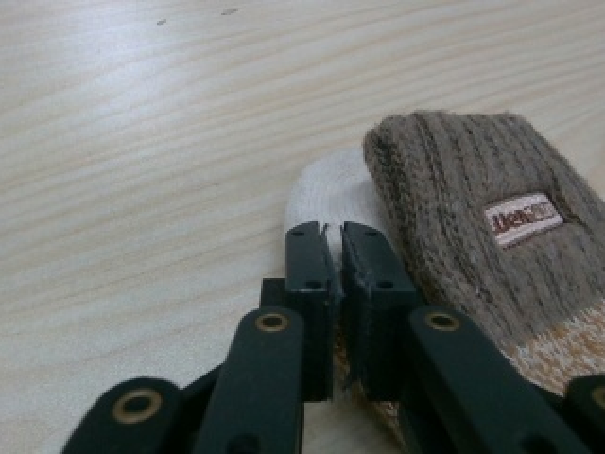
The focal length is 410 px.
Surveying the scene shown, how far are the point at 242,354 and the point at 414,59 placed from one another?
0.178 meters

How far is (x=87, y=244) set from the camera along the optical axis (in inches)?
5.13

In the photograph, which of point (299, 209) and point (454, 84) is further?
point (454, 84)

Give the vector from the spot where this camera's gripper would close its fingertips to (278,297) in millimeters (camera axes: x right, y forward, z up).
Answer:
(-13, -30, -7)

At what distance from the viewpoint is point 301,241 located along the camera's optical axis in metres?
0.097

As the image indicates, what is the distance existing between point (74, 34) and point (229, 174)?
100mm

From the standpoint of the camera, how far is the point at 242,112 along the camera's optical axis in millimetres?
166

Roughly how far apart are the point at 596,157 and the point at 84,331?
21.0 cm

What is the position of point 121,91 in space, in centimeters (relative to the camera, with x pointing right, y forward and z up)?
(-7.3, 16.4, 5.4)

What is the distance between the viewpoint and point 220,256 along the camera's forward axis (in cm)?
13.4

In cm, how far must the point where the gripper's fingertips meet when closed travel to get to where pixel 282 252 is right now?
2.8

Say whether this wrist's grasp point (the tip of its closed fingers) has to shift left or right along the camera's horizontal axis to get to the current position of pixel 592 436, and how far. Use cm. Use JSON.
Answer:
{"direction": "right", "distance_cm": 2.7}

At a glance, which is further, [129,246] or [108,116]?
[108,116]

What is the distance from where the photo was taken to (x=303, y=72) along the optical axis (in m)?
0.182

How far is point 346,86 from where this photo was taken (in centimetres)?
18.1

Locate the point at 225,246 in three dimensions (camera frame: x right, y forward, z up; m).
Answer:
(-0.025, 0.136, -0.007)

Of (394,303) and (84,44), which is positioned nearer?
(394,303)

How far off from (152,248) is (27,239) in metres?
0.039

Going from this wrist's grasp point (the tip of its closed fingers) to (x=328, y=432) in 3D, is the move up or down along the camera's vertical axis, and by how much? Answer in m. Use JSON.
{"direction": "down", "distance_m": 0.049}

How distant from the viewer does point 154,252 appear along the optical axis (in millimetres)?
132

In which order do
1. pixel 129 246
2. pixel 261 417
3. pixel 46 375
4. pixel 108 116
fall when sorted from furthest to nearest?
pixel 108 116 → pixel 129 246 → pixel 46 375 → pixel 261 417

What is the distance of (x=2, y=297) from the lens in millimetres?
119

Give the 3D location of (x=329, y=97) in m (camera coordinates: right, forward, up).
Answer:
(0.012, 0.176, 0.056)

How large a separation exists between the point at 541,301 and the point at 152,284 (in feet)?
0.351

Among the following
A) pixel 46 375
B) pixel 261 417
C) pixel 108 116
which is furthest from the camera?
pixel 108 116

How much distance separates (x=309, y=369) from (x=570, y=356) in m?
0.060

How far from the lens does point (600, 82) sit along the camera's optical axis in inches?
8.06
